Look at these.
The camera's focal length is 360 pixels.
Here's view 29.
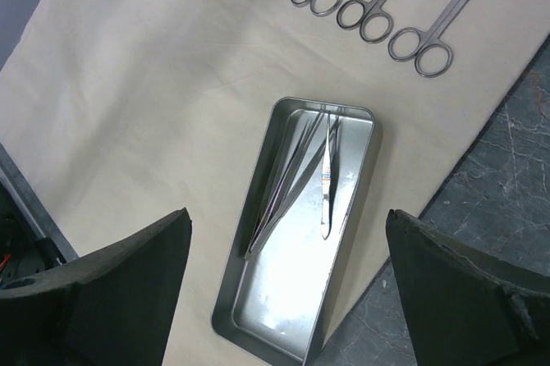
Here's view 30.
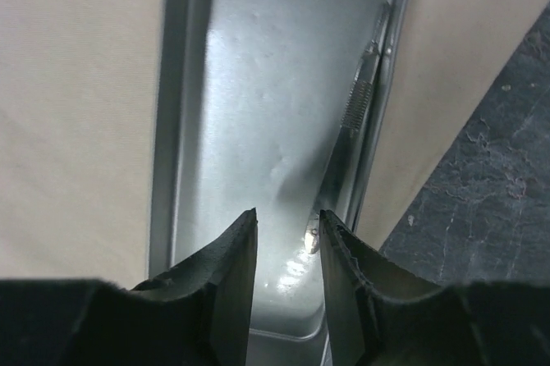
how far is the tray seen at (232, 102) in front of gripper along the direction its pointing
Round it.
around 0.05 meters

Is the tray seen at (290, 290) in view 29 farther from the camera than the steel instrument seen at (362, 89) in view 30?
yes

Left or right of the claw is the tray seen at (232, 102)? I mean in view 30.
left

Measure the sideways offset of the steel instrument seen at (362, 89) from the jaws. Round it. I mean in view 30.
right by 0.03 meters

